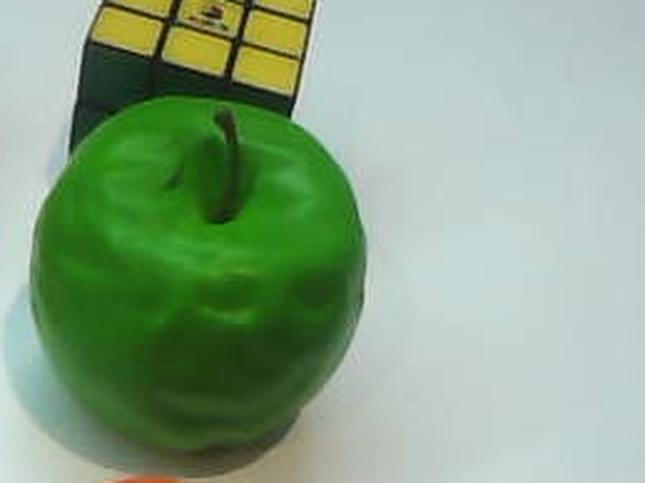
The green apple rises 7 centimeters from the table.
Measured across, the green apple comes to 7 centimeters.
